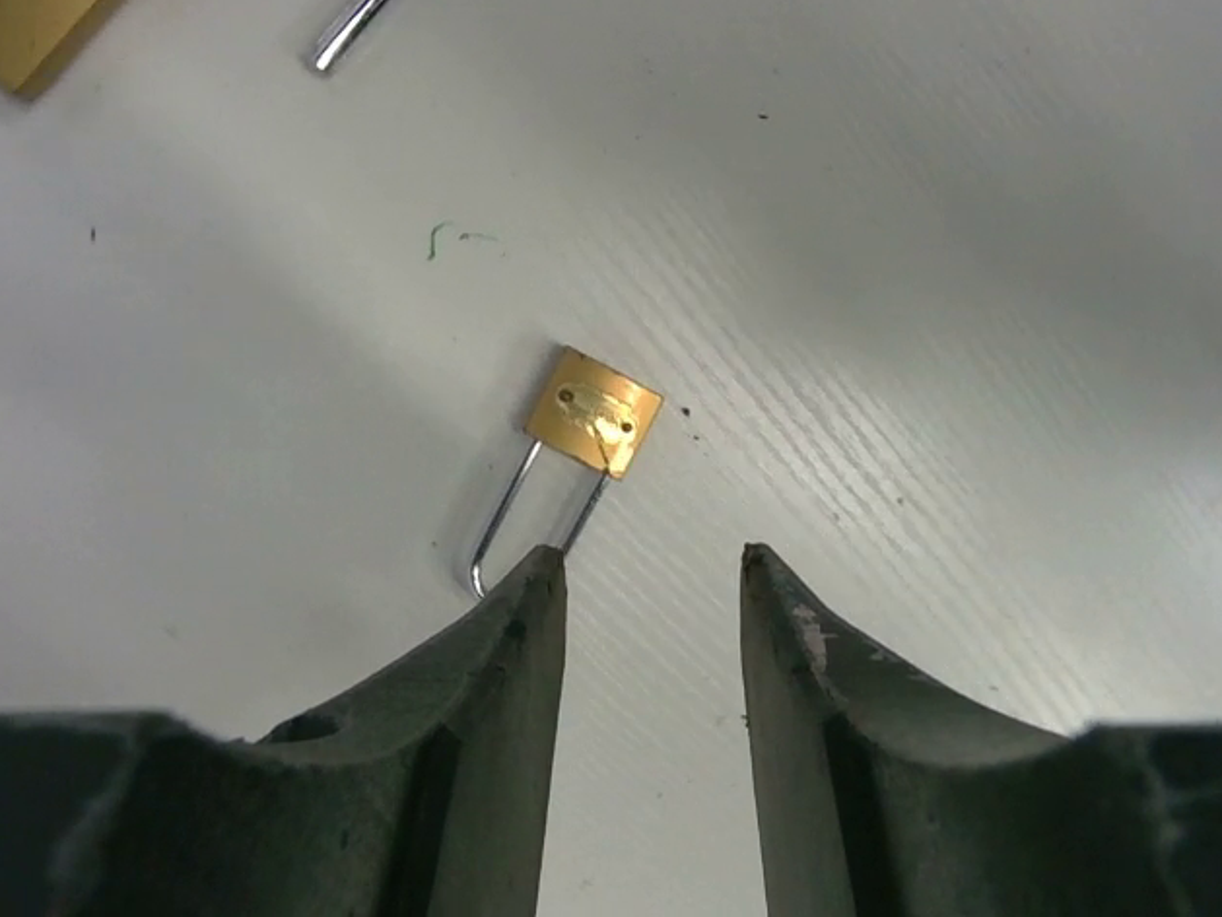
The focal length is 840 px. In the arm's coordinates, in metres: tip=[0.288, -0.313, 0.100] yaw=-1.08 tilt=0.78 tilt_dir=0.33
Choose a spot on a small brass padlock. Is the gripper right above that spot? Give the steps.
Small brass padlock: pixel (595, 410)
Where the gripper would land: (604, 486)
Gap right in the picture ≈ -0.003 m
Gap up in the picture ≈ 0.021 m
Picture right, in the arm's axes = (cos(yaw), sin(yaw)) = (cos(-1.08), sin(-1.08)) = (0.471, -0.882)
Picture up, in the arm's axes = (-sin(yaw), cos(yaw)) = (0.882, 0.471)
Move = gap right × picture right + gap up × picture up = -0.003 × (0.471, -0.882) + 0.021 × (0.882, 0.471) = (0.017, 0.013) m
Target = tip + move = (0.288, -0.313) + (0.017, 0.013) = (0.305, -0.300) m
Distance to move = √(0.017² + 0.013²) = 0.021 m
Lined up (within 0.02 m)? 0.021 ≥ 0.02, so no
